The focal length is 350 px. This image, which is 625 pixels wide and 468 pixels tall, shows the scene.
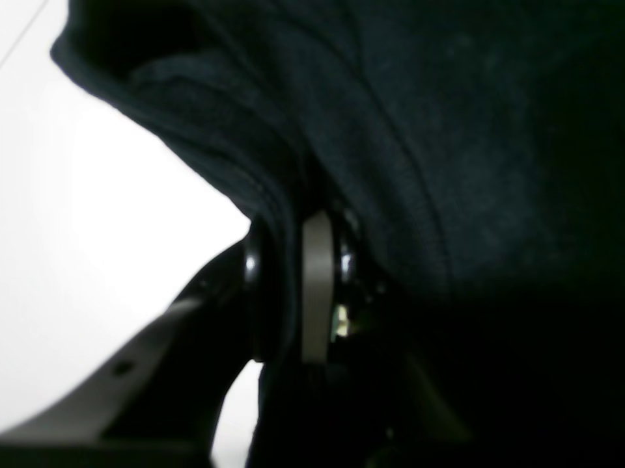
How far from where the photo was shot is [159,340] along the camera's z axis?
64 mm

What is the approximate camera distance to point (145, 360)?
2.34 inches

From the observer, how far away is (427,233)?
90 mm

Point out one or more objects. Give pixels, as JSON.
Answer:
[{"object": "black fabric", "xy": [457, 162]}]

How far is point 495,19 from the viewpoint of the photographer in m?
0.081

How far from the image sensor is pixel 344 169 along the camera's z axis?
9.0 centimetres

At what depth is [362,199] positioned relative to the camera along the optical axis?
0.091 meters
